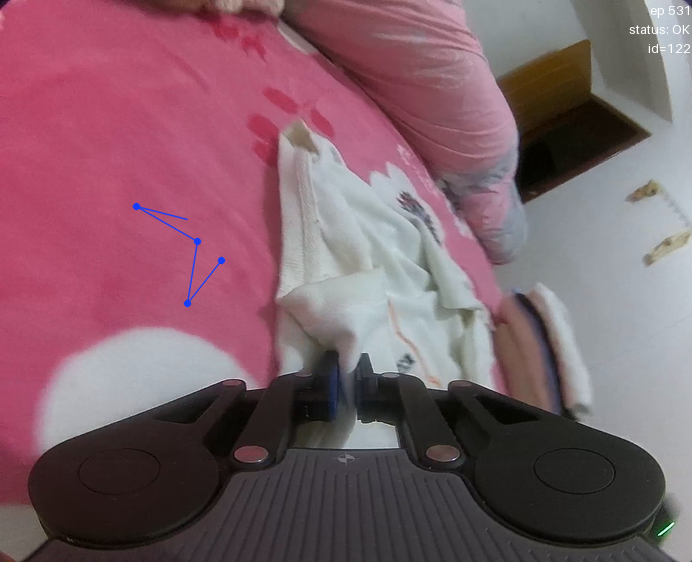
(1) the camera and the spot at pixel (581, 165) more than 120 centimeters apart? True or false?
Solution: true
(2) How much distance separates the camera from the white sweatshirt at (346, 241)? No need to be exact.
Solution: 21 centimeters
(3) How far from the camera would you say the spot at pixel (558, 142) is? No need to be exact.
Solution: 194 centimeters
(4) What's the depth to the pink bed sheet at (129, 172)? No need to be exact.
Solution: 13 centimeters
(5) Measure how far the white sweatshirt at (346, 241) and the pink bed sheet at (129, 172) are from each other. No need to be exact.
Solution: 14 centimeters
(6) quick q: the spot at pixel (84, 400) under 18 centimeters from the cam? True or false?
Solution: true
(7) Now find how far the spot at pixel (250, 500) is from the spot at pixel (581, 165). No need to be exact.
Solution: 245 centimeters
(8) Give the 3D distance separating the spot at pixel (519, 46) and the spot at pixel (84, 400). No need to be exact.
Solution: 269 centimeters
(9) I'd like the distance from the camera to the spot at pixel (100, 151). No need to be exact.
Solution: 12 centimeters
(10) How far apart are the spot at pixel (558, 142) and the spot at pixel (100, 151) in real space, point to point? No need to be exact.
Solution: 274 centimeters
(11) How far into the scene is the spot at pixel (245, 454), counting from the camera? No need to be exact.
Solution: 6 centimeters
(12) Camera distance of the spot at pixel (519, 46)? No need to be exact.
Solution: 161 centimeters
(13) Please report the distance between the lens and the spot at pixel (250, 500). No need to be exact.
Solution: 5 centimeters
